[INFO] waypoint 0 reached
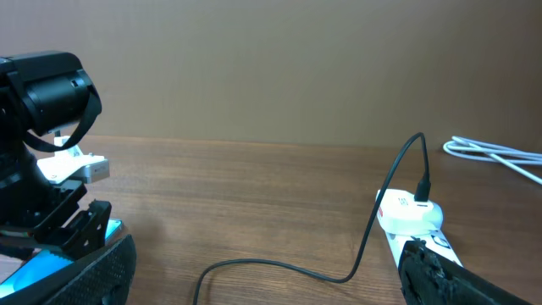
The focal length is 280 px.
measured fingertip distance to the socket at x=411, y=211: 28.9 centimeters
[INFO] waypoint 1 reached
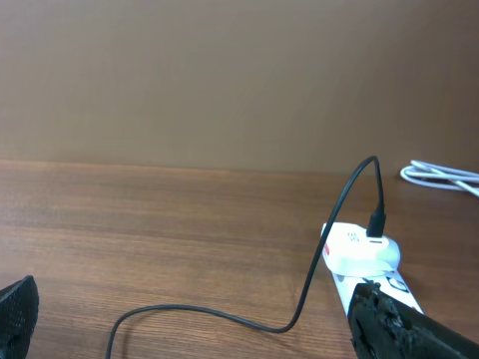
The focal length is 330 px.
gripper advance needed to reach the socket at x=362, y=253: 19.2 centimeters
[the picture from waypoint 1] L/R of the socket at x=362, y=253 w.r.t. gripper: Right
